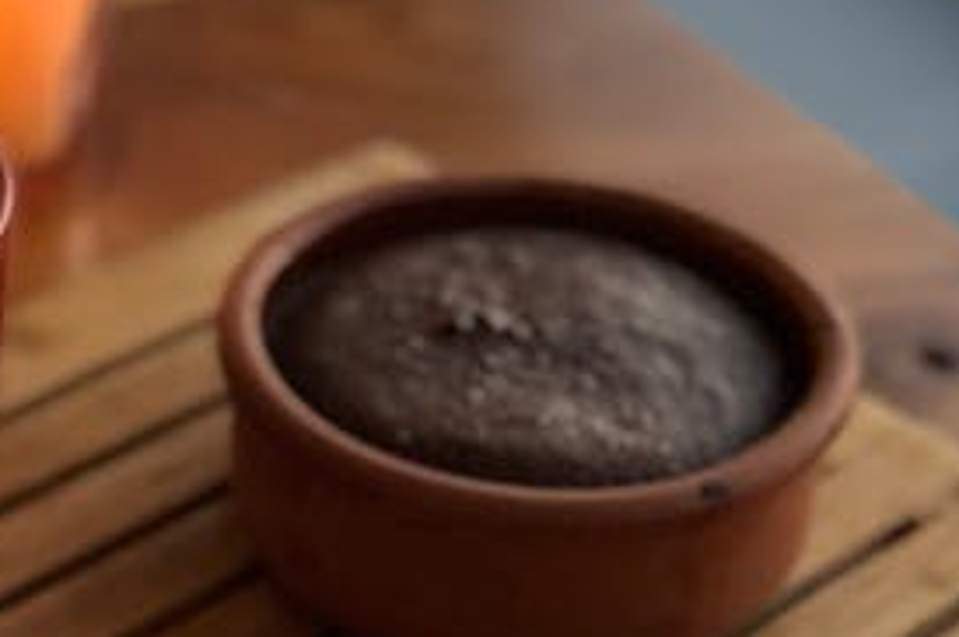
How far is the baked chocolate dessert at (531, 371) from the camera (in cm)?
74.8
